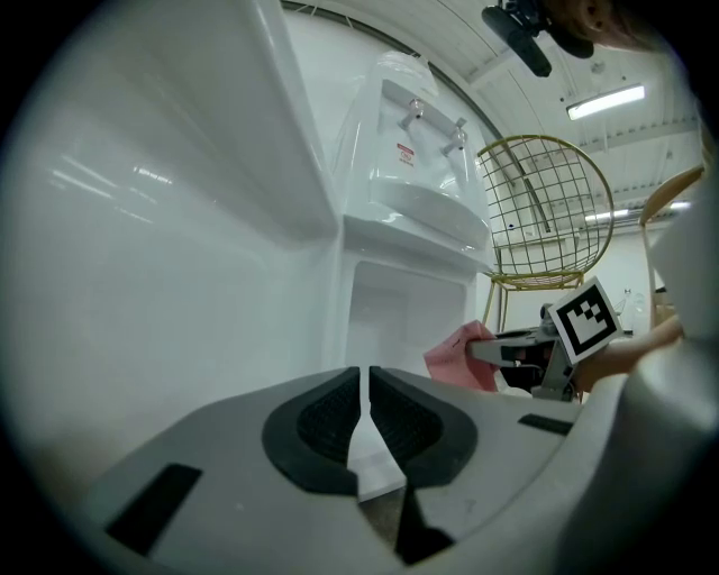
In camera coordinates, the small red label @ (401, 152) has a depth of 23.7 centimetres.
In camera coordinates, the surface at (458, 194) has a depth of 29.1 centimetres.
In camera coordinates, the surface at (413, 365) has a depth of 38.5 centimetres.
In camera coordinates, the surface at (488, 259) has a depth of 25.6 centimetres.
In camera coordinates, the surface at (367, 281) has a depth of 38.4 centimetres.
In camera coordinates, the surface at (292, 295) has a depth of 13.2 centimetres.
